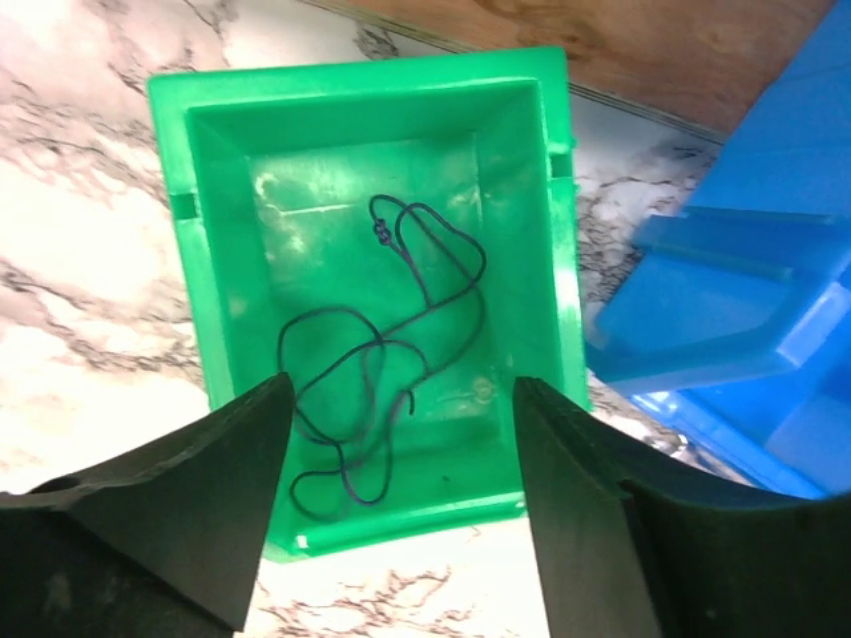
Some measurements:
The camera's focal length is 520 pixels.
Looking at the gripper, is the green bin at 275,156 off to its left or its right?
Left.
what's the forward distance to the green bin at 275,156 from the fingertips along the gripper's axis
About 10.9 cm.
